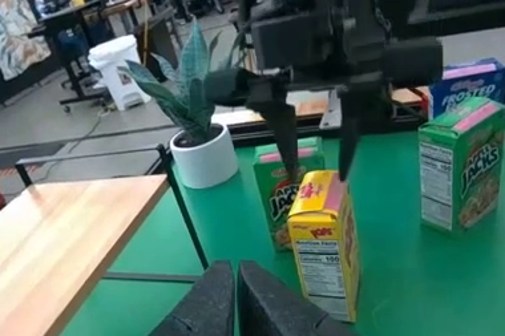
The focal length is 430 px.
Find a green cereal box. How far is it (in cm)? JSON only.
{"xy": [461, 138], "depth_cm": 39.5}
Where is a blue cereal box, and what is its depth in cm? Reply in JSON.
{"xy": [473, 79], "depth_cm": 49.1}
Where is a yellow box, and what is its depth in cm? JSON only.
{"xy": [322, 226], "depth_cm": 34.7}
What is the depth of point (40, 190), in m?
0.498
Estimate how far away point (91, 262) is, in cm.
34.5
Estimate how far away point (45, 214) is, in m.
0.443
